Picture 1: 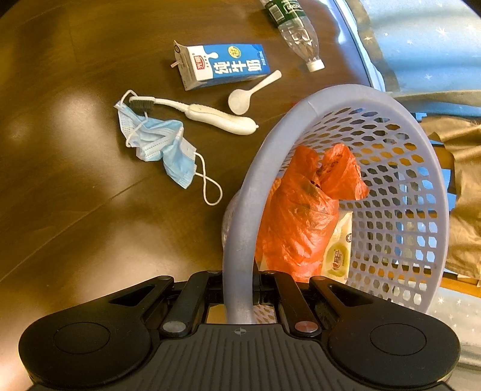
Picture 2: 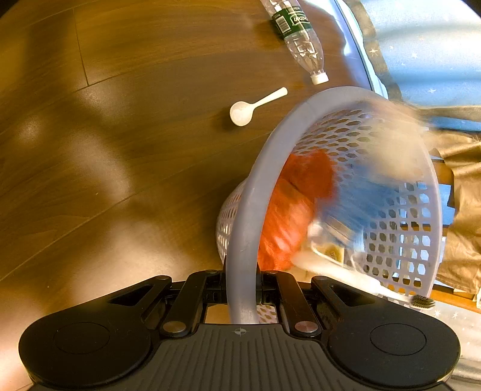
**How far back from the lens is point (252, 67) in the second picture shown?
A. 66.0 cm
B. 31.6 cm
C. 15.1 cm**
B

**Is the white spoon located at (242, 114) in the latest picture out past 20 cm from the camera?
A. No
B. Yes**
B

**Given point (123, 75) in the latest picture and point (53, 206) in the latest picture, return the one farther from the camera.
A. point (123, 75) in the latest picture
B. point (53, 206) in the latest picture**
A

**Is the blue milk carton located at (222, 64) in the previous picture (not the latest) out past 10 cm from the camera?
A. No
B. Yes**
B

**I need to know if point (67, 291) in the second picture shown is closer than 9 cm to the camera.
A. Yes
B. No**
B

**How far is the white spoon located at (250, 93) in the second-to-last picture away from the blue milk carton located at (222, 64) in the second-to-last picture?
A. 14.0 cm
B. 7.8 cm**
B

